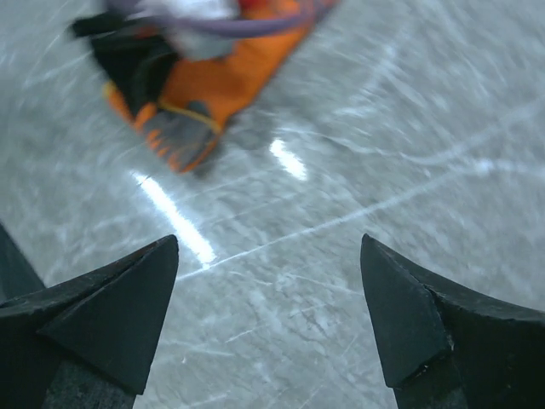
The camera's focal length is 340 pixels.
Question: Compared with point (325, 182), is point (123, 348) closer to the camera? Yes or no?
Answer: Yes

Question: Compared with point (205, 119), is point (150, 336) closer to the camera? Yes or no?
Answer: Yes

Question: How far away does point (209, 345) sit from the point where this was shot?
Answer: 34.0 cm

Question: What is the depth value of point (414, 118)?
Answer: 34.5 cm

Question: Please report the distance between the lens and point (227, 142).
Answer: 36.4 cm

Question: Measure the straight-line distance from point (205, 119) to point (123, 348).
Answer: 28.3 cm

